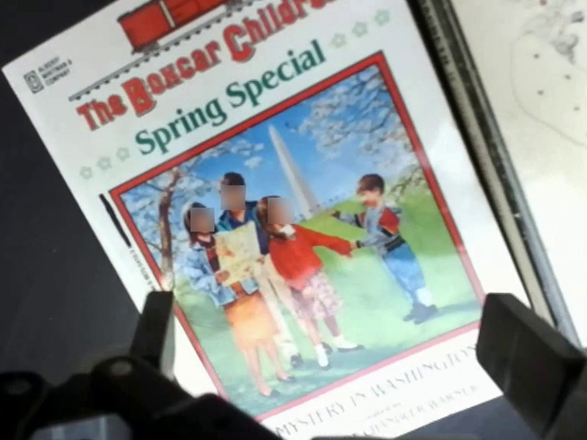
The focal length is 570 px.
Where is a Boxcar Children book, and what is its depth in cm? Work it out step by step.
Pixel: (243, 123)
Edge pixels: (118, 271), (458, 132)
Size in pixels = √((458 - 118)² + (271 - 132)²) = 367 px
Actual size ≈ 13.9 cm
Depth = focal length · actual size / size in pixels = 570 · 13.9 / 367 = 21.6 cm
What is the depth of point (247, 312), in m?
0.227
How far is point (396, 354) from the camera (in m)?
0.231
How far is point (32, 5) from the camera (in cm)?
20.5
